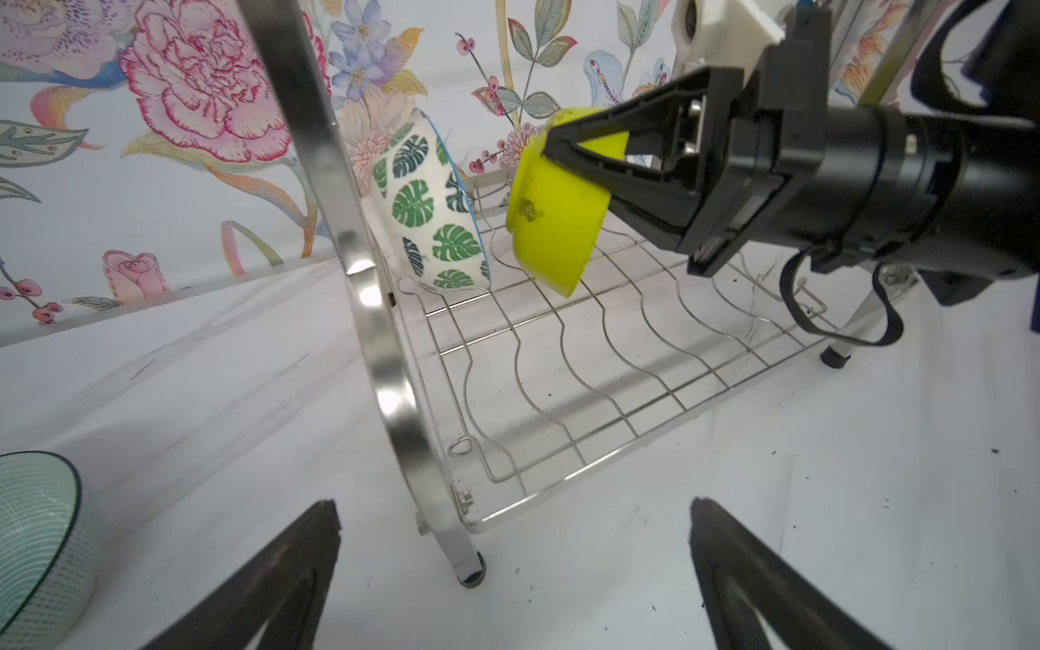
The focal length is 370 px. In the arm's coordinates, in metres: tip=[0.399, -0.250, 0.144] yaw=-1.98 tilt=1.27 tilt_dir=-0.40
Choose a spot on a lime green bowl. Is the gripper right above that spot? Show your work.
Lime green bowl: at (553, 226)
Spot straight below the gripper: (521, 626)
Offset right in the image ~ 0.023 m
Offset up in the image ~ 0.143 m
Image right, in the arm's axes = (cos(yaw), sin(yaw)) = (cos(-1.98), sin(-1.98)) = (-0.398, -0.917)
Image up, in the arm's axes = (-sin(yaw), cos(yaw)) = (0.917, -0.398)
Move = offset right * image right + offset up * image up = 0.023 * (-0.398, -0.917) + 0.143 * (0.917, -0.398) = (0.122, -0.078) m
Target = tip + move = (0.399, -0.250) + (0.122, -0.078) = (0.521, -0.328) m
Distance to move = sqrt(0.122**2 + (-0.078)**2) = 0.145 m
Lined up (within 0.02 m)? 0.145 >= 0.02, so no
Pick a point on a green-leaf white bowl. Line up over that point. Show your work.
Green-leaf white bowl: at (429, 220)
Spot straight below the gripper: (521, 626)
Offset right in the image ~ -0.047 m
Offset up in the image ~ 0.155 m
Image right, in the arm's axes = (cos(yaw), sin(yaw)) = (cos(-1.98), sin(-1.98)) = (-0.398, -0.917)
Image up, in the arm's axes = (-sin(yaw), cos(yaw)) = (0.917, -0.398)
Move = offset right * image right + offset up * image up = -0.047 * (-0.398, -0.917) + 0.155 * (0.917, -0.398) = (0.161, -0.019) m
Target = tip + move = (0.399, -0.250) + (0.161, -0.019) = (0.560, -0.269) m
Distance to move = sqrt(0.161**2 + (-0.019)**2) = 0.162 m
Lined up to begin with (within 0.02 m)? 0.162 >= 0.02, so no
